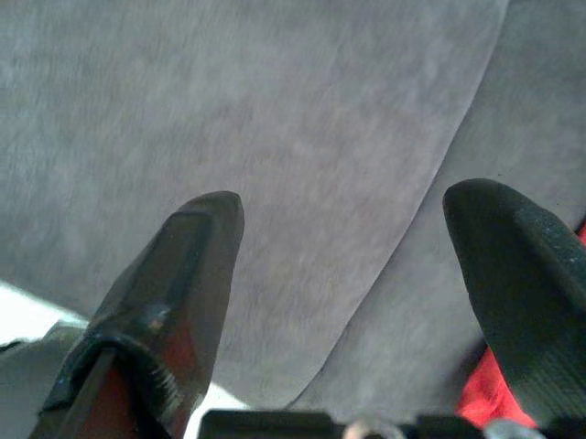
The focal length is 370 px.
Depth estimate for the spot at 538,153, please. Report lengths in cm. Looks like 28.9 cm.
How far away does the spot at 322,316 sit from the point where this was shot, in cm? Looks like 24.7 cm.
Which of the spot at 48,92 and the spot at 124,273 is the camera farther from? Looks like the spot at 48,92.
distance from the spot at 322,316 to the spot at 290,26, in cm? About 18.4 cm apart.
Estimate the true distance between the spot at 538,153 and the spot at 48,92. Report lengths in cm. My estimate is 33.6 cm.
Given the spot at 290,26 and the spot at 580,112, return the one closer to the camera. The nearer one is the spot at 290,26.
